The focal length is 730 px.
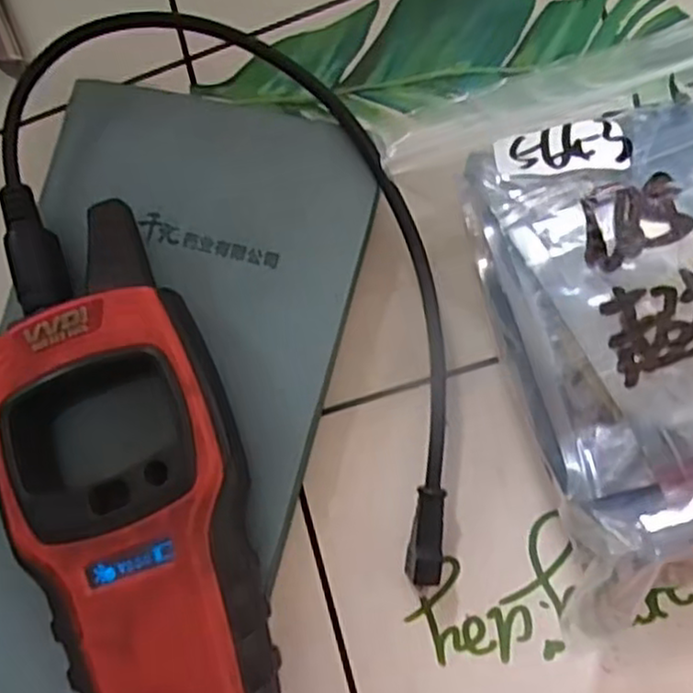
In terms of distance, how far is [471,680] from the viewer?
0.608 ft

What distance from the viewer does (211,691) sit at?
0.162 m

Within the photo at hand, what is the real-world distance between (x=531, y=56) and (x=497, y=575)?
5.68 inches

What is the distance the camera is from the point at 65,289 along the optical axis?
0.198 m

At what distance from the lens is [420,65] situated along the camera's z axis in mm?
216

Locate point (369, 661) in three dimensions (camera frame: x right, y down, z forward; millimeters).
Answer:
(6, 84, 191)

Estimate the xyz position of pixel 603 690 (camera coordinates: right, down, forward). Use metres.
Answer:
(0.063, 0.085, 0.178)

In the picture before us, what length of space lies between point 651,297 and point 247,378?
0.324 ft

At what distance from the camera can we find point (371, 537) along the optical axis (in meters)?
0.196

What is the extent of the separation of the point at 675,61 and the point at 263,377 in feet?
0.461

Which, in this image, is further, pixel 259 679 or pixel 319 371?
pixel 319 371

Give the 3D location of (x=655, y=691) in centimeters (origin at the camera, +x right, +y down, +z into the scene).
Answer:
(7.5, 8.4, 17.6)

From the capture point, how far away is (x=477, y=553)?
19.1 centimetres

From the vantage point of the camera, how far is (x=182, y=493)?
0.172 metres

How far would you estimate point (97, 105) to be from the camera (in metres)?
0.214

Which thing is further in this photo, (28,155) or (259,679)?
(28,155)

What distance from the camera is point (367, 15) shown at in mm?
222

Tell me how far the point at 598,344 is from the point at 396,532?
3.03 inches

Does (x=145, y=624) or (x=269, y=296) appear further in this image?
(x=269, y=296)
